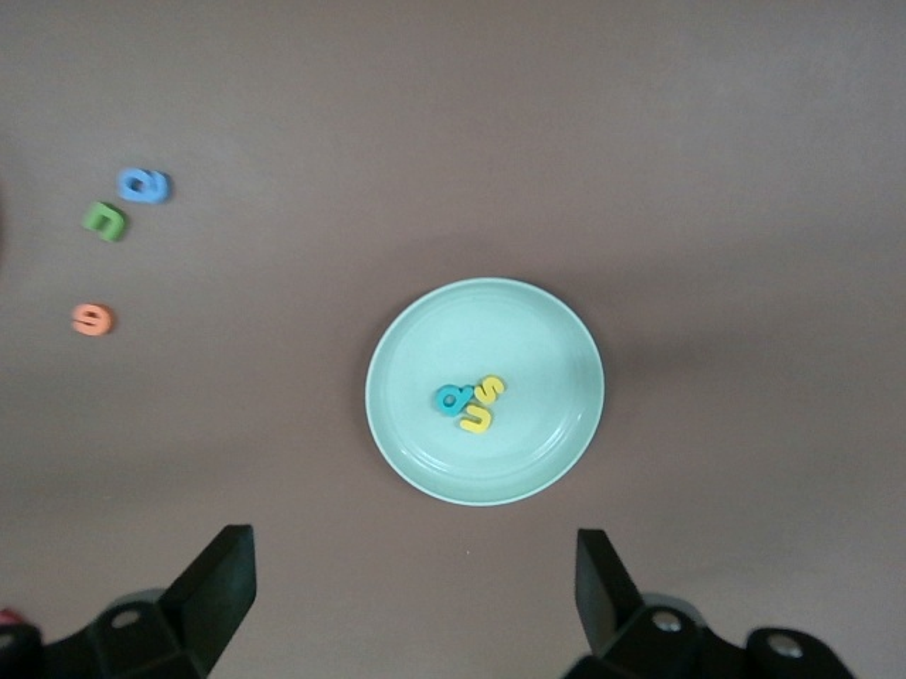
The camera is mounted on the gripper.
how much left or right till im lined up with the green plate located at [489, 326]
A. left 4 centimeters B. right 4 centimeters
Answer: B. right 4 centimeters
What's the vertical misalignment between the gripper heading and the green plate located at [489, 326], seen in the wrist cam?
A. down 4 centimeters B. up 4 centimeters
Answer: B. up 4 centimeters
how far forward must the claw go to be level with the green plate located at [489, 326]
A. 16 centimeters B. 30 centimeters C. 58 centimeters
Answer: B. 30 centimeters
